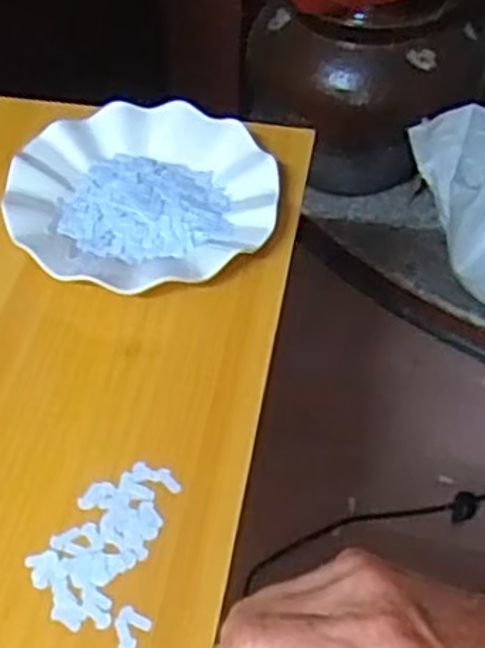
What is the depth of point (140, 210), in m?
0.603
